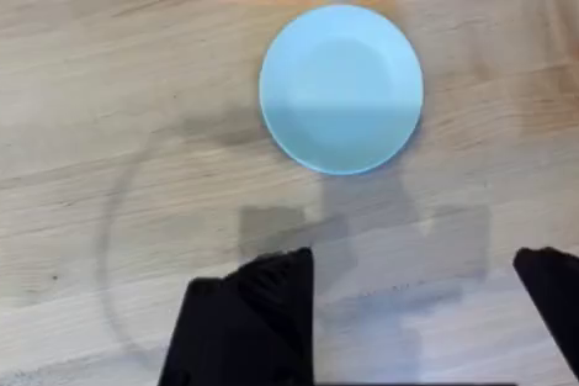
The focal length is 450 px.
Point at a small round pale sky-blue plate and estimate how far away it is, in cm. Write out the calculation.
Location: (341, 89)
Edges: (258, 90), (423, 90)
Apparent size = 423 − 258 = 165 px
Physical size ≈ 11.5 cm
Depth = focal length × physical size ÷ apparent size = 450 × 11.5 ÷ 165 = 31.4 cm
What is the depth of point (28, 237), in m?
0.32
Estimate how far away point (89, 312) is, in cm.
33.1
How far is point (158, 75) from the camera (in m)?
0.31
